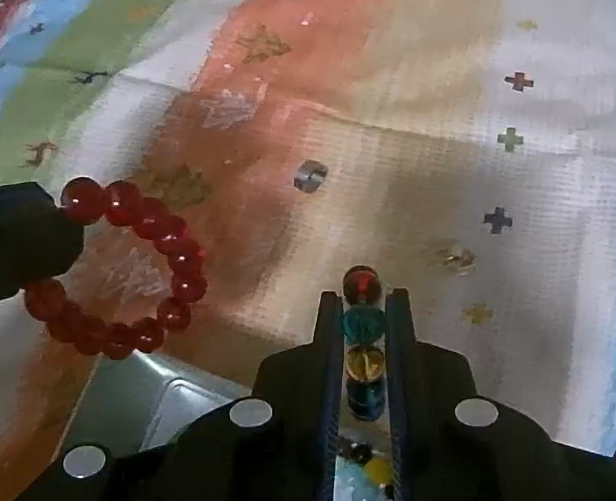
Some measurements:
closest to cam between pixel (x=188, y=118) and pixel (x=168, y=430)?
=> Pixel (x=168, y=430)
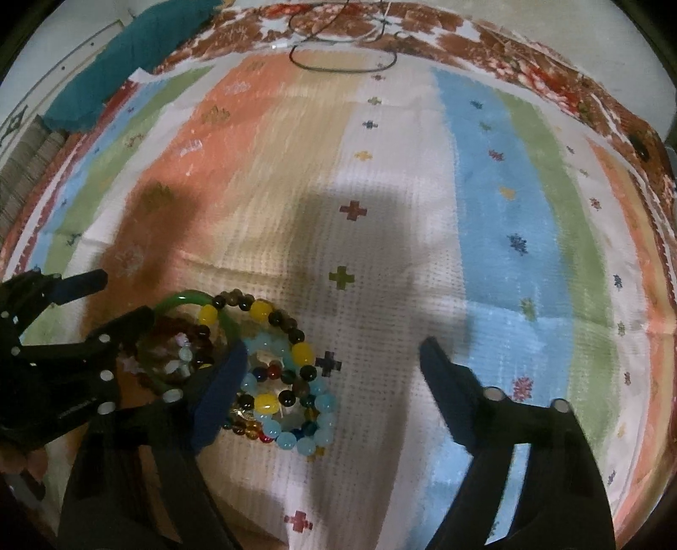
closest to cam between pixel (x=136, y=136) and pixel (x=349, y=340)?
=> Pixel (x=349, y=340)
